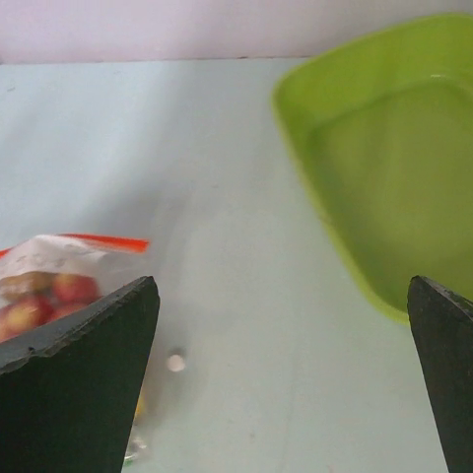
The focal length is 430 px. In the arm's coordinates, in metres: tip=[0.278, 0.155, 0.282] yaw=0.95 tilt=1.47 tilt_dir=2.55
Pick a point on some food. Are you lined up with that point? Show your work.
Food: pixel (73, 286)
Where the gripper would land if lowered vertically: (352, 424)
Gap right in the image ≈ -0.221 m
Gap up in the image ≈ 0.098 m
Image right, in the arm's axes = (cos(yaw), sin(yaw)) = (cos(0.95), sin(0.95)) = (0.582, 0.813)
Image up, in the arm's axes = (-sin(yaw), cos(yaw)) = (-0.813, 0.582)
Move = gap right * image right + gap up * image up = -0.221 * (0.582, 0.813) + 0.098 * (-0.813, 0.582) = (-0.208, -0.123) m
Goal = tip + move = (0.278, 0.155) + (-0.208, -0.123) = (0.070, 0.032) m
Length of the move = sqrt((-0.208)^2 + (-0.123)^2) = 0.242 m
Lined up (within 0.02 m)? 0.242 >= 0.02, so no
